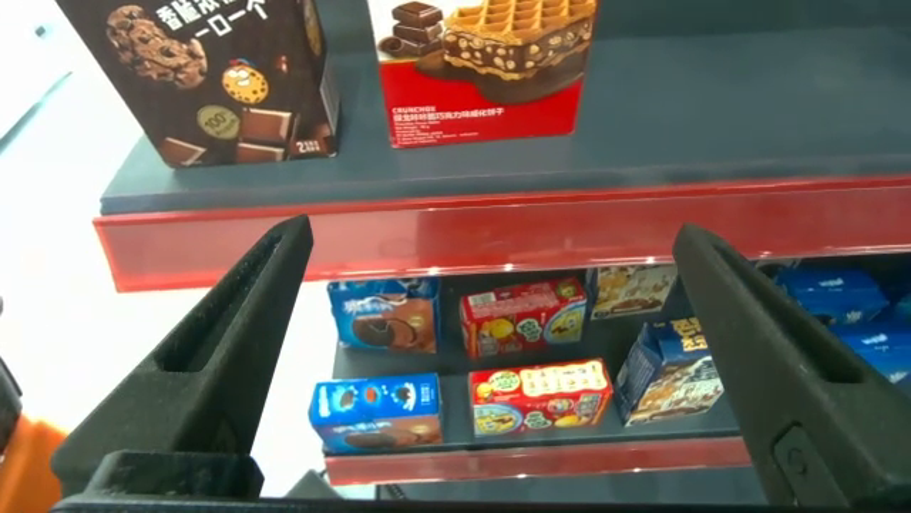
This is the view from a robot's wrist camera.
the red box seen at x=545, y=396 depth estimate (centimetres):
51.0
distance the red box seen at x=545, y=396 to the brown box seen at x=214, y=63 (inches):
17.0
